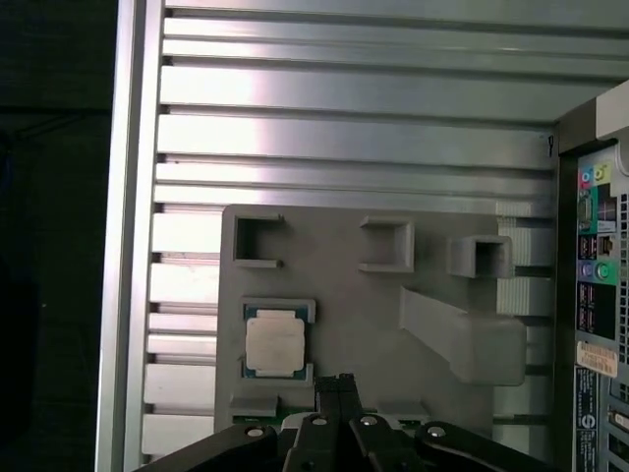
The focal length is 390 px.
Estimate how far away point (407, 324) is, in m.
0.294
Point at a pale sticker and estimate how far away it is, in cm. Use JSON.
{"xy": [600, 359], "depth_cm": 26.9}
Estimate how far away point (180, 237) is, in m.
0.311
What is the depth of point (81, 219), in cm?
115.1
